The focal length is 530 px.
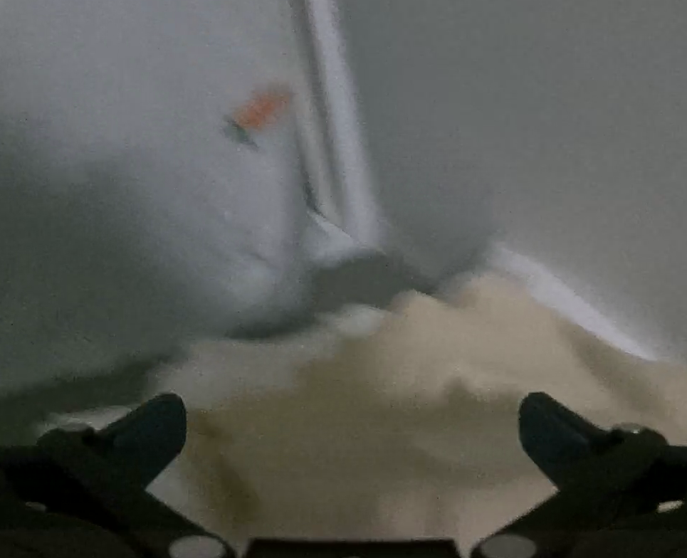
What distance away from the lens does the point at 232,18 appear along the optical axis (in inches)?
17.27

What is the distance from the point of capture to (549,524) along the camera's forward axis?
6.2 cm

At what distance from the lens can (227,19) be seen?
1.438ft

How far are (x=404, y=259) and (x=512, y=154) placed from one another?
0.221 meters

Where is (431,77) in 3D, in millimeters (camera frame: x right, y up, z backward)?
(68, 156, -387)

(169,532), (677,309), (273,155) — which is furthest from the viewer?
(273,155)

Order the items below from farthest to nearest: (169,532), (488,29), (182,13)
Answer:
(182,13), (488,29), (169,532)

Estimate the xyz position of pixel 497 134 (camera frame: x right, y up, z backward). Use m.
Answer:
(0.106, 0.100, -0.345)

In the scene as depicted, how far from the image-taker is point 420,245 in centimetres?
50.7

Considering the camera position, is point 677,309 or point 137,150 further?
point 137,150

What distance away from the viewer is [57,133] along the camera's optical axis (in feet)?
1.432

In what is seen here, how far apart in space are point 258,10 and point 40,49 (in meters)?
0.208

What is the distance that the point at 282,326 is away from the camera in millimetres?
540

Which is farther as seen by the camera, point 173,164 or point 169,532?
point 173,164

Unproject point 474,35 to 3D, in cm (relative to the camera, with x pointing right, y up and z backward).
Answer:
(8.8, 16.4, -32.3)

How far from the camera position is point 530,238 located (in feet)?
1.165

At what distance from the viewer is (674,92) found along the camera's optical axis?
0.676 ft

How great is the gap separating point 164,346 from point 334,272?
0.672 ft

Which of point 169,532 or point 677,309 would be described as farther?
point 677,309

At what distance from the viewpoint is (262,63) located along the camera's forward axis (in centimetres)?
46.7

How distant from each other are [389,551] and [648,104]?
25.2 centimetres

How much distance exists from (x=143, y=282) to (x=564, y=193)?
0.419m

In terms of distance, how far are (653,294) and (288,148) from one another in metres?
0.364
